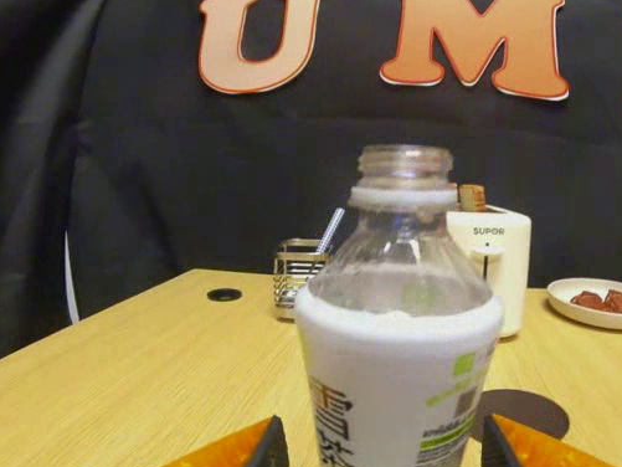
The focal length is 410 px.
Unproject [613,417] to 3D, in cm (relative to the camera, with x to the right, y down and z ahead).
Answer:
(23.6, 16.9, 22.5)

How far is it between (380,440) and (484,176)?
0.65 meters

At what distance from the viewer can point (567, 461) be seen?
0.293 ft

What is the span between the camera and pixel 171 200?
0.83 meters

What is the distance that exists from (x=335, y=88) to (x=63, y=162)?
2.078 feet

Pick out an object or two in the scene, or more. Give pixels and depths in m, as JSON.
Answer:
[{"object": "wooden table", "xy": [116, 395], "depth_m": 0.300}, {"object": "upright bottle", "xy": [395, 383], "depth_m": 0.086}]

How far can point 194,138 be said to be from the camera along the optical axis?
0.80 meters

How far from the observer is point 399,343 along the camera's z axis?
0.08 meters

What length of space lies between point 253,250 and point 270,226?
2.56 inches

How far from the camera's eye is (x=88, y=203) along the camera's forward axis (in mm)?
846

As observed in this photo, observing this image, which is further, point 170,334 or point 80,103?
point 80,103

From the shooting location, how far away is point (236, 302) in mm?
575

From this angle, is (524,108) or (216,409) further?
(524,108)

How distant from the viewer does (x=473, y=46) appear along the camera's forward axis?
62.0cm

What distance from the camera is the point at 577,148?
1.981 ft

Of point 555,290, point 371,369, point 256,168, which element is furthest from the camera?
point 256,168

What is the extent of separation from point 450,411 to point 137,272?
2.955ft

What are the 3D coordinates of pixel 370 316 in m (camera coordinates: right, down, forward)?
(0.013, 0.021, 0.089)
